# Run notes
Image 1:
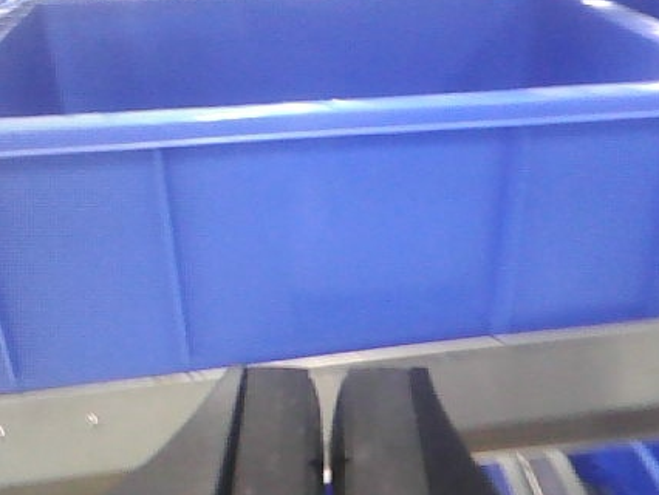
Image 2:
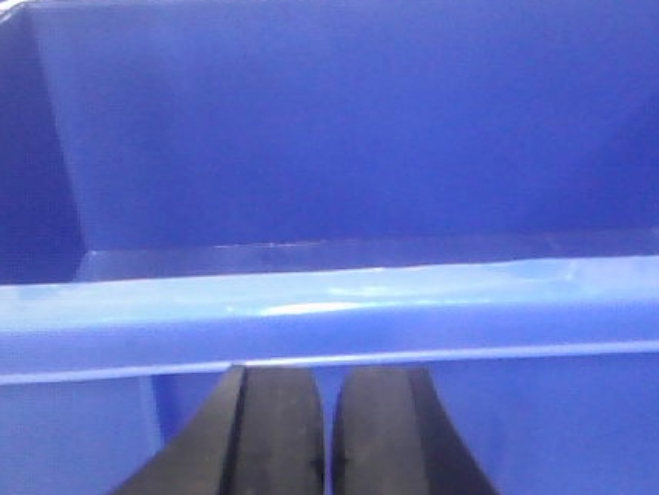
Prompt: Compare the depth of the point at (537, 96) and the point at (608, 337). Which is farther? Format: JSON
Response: {"value": "point at (537, 96)"}

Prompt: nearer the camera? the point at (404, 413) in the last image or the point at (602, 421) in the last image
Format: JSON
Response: {"value": "point at (404, 413) in the last image"}

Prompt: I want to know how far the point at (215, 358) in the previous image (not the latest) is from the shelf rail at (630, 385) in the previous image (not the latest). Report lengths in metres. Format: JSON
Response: {"value_m": 0.246}

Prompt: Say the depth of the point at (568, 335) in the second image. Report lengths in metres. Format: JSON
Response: {"value_m": 0.161}

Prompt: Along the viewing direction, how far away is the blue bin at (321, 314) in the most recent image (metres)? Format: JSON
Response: {"value_m": 0.155}

